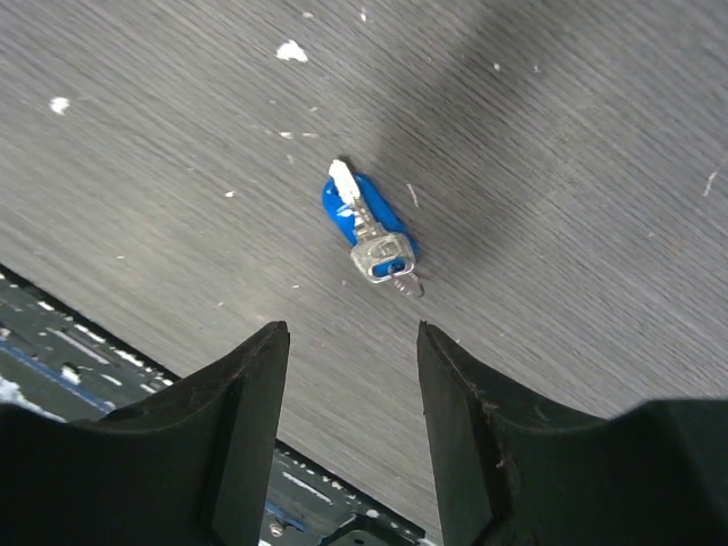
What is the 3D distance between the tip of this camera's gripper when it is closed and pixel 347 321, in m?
0.056

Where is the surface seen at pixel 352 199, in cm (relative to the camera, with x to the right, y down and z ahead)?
(-0.2, -2.9, 16.8)

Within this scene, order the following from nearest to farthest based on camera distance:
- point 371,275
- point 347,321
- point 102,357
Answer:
point 371,275 < point 347,321 < point 102,357

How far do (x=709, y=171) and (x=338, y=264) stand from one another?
0.132 m

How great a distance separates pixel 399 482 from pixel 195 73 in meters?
0.235

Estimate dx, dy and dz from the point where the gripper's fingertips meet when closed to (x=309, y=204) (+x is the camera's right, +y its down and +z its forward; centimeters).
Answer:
(-1.7, -4.7, 2.9)

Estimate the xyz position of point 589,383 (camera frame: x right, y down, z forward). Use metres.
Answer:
(0.100, 0.046, 0.191)

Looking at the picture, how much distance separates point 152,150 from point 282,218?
0.060 meters

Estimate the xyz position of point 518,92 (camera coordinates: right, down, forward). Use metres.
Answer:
(0.050, -0.058, 0.139)

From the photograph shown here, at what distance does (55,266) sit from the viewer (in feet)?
0.772

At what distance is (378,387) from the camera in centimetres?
22.4

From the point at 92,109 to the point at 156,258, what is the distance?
0.228 ft

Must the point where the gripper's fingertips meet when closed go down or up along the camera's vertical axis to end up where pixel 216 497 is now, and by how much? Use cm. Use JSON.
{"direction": "down", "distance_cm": 1.9}

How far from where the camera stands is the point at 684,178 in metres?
0.140

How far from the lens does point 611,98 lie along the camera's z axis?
0.134m

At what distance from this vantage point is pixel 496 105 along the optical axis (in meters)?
0.143

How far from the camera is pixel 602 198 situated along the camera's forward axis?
0.491ft

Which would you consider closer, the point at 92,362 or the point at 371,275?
the point at 371,275

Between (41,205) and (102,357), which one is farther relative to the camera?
(102,357)

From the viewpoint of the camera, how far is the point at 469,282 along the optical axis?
18.0 centimetres

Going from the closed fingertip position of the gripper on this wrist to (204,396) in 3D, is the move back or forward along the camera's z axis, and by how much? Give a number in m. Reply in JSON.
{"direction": "back", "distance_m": 0.066}

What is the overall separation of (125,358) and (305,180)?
17.0 centimetres

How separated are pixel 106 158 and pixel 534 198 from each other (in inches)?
6.88

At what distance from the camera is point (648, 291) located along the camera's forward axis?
16.3 centimetres

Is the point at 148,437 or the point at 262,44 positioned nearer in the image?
the point at 148,437

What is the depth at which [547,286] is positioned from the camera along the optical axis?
17.2 centimetres

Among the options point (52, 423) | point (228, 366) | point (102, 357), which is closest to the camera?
point (52, 423)
